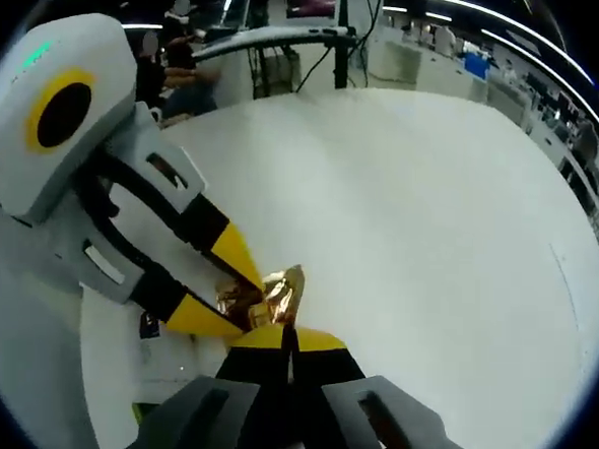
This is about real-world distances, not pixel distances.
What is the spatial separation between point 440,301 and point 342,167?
15.8cm

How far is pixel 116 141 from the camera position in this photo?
0.07 metres

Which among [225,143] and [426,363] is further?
[225,143]

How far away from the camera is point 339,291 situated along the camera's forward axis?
14.0 centimetres

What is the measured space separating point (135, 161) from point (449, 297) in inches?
8.59

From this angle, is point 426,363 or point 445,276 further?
point 445,276

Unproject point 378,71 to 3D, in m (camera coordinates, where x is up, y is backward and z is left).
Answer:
(2.190, -2.362, -1.143)

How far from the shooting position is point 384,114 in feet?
0.99

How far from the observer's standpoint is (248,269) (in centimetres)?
11.9

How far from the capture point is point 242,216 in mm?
181

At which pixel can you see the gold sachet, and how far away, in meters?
(278,296), 0.136 meters

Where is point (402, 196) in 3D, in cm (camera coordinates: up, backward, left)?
(2.7, -19.0, -9.9)

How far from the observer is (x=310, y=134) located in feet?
0.85

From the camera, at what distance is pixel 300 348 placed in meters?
0.08

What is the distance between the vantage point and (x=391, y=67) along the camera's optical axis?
2226 mm

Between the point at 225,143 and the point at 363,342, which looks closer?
the point at 363,342

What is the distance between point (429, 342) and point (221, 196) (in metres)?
0.21

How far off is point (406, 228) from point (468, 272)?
0.234 feet
